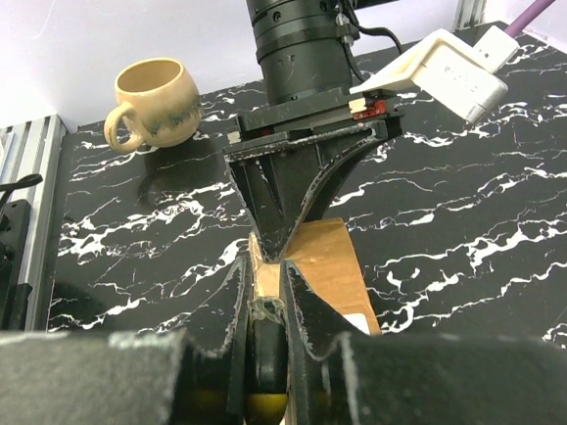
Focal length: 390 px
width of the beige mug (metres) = 0.102
